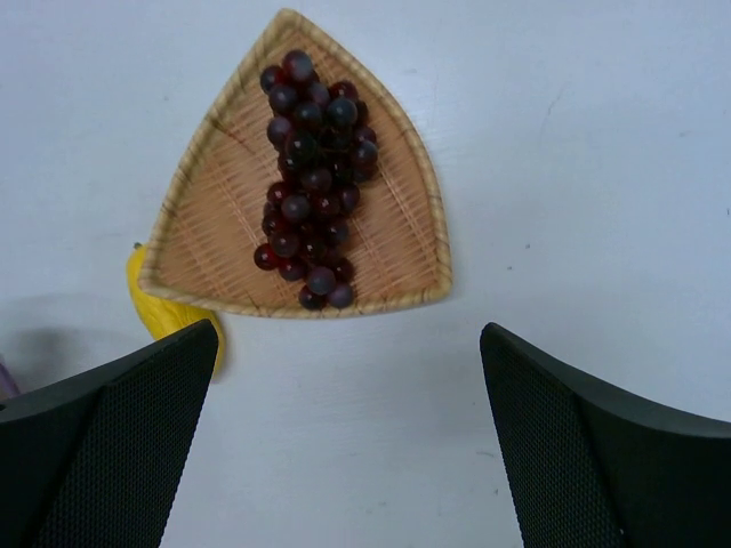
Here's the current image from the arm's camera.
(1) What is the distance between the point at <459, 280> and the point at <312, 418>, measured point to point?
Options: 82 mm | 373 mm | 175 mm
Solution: 175 mm
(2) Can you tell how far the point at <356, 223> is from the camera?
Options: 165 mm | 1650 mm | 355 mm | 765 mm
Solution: 355 mm
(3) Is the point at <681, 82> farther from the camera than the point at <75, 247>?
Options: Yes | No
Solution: No
